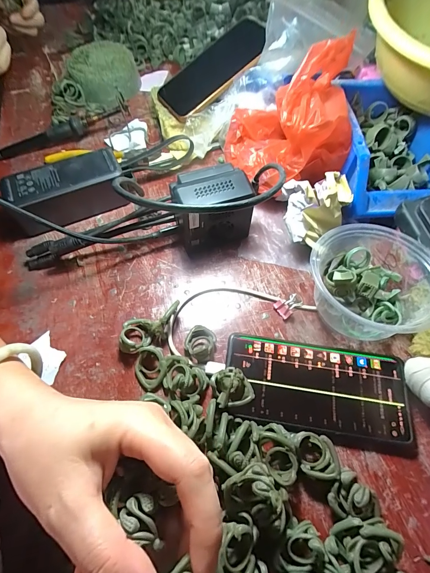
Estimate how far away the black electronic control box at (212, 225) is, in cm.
32.1
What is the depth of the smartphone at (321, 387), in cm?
26.9
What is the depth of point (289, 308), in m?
0.30
